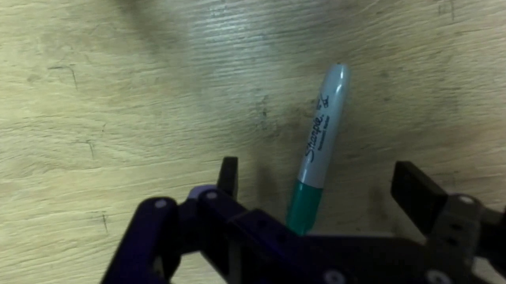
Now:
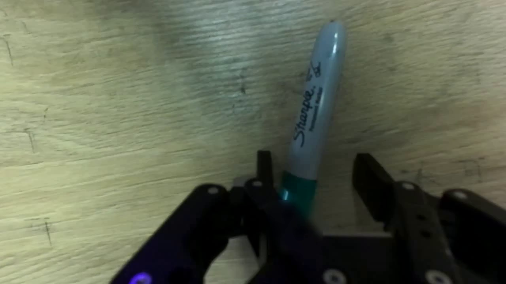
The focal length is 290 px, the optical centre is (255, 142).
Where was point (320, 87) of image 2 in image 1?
[327, 116]
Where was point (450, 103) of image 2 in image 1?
[432, 127]
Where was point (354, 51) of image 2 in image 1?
[356, 84]
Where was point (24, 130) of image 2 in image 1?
[86, 141]
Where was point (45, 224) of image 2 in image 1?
[102, 216]
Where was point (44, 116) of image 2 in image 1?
[102, 130]
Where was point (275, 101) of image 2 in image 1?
[290, 123]
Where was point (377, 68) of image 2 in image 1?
[374, 98]
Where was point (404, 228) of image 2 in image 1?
on the gripper
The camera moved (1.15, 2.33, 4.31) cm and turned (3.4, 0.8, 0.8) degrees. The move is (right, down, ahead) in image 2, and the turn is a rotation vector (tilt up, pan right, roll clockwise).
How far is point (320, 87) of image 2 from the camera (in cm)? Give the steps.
Match in image 1: (327, 116)
Lens distortion: small
Corrected for the turn = (327, 116) rotated by (-3.4, -0.8, -0.8) degrees = (322, 132)
Shift in y = 132 − 87 = 45 px
Pixels from centre = 132 − 142 = -10 px
Depth = (focal length × move down − pixels from centre × move ahead) / shift = (290 × 2.33 − (-10) × 4.31) / 45 = (675.7 − (-43.1)) / 45 = 718.8 / 45 = 16.0 cm
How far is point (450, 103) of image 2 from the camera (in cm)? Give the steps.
Match in image 1: (432, 127)
Lens distortion: small
Corrected for the turn = (432, 127) rotated by (-3.4, -0.8, -0.8) degrees = (426, 142)
Shift in y = 142 − 103 = 39 px
Pixels from centre = 142 − 142 = 0 px
Depth = (focal length × move down − pixels from centre × move ahead) / shift = (290 × 2.33 − 0 × 4.31) / 39 = (675.7 − 0) / 39 = 675.7 / 39 = 17.3 cm
